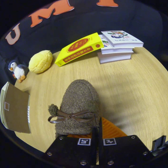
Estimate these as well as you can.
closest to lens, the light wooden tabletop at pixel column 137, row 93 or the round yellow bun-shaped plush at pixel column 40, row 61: The light wooden tabletop.
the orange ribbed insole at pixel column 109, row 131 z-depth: 8.5 centimetres.
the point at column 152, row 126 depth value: 13.2 centimetres.
